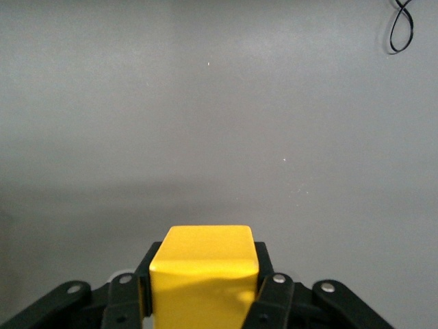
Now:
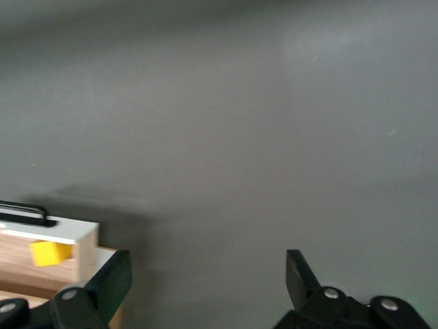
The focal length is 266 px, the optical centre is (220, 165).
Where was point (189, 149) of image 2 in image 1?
[62, 146]
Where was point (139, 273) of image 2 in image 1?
[0, 274]
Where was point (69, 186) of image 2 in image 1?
out of view
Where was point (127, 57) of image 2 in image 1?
out of view
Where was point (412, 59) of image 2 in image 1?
[311, 87]
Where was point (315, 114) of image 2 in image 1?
[203, 129]
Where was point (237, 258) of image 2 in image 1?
[111, 270]
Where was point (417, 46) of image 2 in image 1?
[317, 73]
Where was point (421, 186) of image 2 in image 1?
[308, 222]
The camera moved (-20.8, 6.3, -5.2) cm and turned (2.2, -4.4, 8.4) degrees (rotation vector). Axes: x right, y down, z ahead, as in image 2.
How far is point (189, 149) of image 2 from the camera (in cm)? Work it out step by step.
Match in image 1: (62, 146)
Lens distortion: small
With the camera's turn undone = (62, 146) rotated by (-2.2, 4.4, -8.4) degrees = (88, 178)
Parallax in x = 88 - 189 = -101 px
Pixels from centre = 88 - 220 = -132 px
Depth = (focal length · move right - pixels from centre · move ahead) / parallax = (266 · (-20.8) - (-132) · (-5.2)) / (-101) = (-5532.8 - 686.4) / (-101) = -6219.2 / (-101) = 61.6 cm
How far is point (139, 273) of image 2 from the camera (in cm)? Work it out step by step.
Match in image 1: (0, 274)
Lens distortion: small
With the camera's turn undone = (0, 274) rotated by (-2.2, 4.4, -8.4) degrees = (47, 308)
Parallax in x = 47 - 139 = -92 px
Pixels from centre = 47 - 220 = -173 px
Depth = (focal length · move right - pixels from centre · move ahead) / parallax = (266 · (-20.8) - (-173) · (-5.2)) / (-92) = (-5532.8 - 899.6) / (-92) = -6432.4 / (-92) = 69.9 cm
